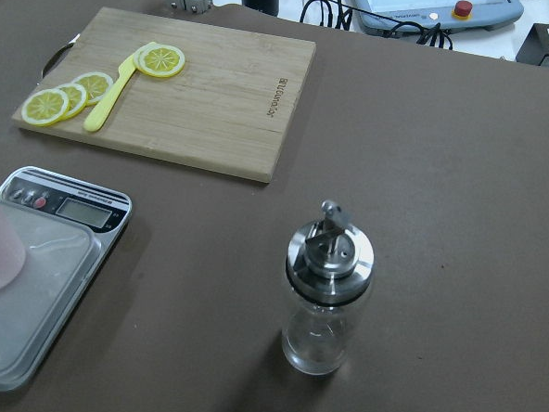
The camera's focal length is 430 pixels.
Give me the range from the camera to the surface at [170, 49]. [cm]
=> 57.2 centimetres
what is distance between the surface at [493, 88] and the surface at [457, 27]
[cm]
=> 26.1 centimetres
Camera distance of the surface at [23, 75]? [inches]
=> 22.9 inches
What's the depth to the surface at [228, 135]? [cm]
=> 50.1 centimetres
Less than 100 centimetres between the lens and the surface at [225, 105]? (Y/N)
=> Y
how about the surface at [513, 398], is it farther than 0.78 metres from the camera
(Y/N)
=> N
